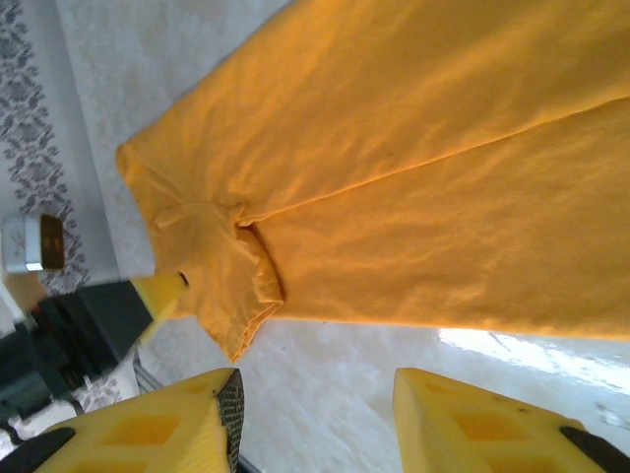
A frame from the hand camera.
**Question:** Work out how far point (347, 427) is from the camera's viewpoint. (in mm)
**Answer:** 291 mm

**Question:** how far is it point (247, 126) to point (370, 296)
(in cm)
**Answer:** 15.3 cm

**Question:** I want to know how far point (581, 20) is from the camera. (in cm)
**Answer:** 13.5 cm

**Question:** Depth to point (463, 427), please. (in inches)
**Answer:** 2.7 in

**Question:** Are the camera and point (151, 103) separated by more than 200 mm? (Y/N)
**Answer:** Y

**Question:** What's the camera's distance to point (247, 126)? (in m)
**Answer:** 0.286 m

